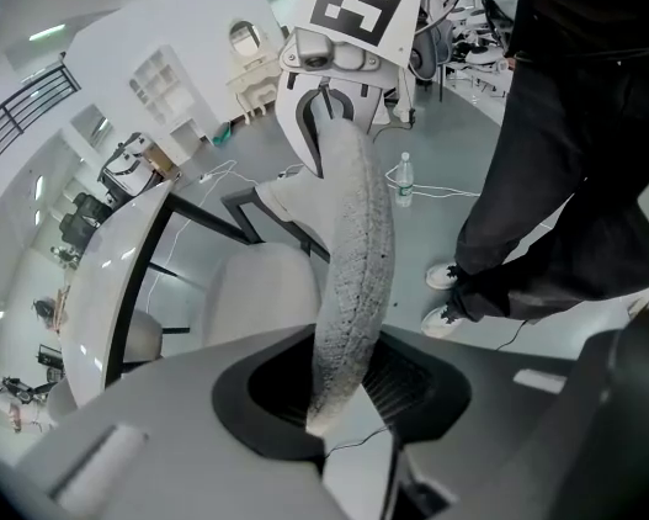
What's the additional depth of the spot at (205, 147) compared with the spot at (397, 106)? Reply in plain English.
It's 1.35 meters deeper.
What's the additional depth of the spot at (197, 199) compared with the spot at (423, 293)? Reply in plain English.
It's 1.03 meters deeper.
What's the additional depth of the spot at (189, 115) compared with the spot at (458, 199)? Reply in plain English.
It's 1.18 meters deeper.
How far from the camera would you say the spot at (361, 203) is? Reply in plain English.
I'd estimate 0.09 meters.
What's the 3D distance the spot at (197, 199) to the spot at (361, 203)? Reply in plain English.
Close to 2.36 meters.
